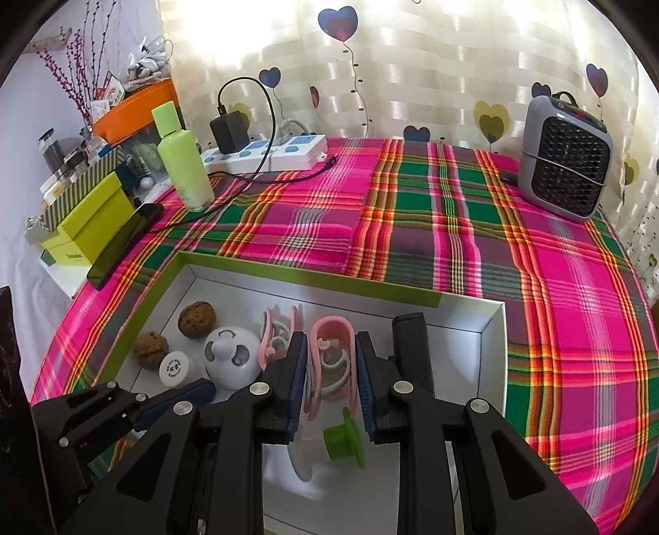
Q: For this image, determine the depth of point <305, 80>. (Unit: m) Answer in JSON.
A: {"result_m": 0.348}
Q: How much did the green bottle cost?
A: I can't tell the bottle's price from this photo.
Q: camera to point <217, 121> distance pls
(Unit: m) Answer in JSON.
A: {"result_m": 0.311}
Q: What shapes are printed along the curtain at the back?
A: Heart-shaped balloons
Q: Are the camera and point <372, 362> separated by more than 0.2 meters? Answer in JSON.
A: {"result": false}
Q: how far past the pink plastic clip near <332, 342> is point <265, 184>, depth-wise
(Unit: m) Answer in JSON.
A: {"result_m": 0.179}
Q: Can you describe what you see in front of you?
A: My black gripper is reaching over a white box with a green rim that holds two walnuts, pink clips and other small items, on a table with a bright plaid cloth, with a power strip, a green bottle and a curtain behind it.
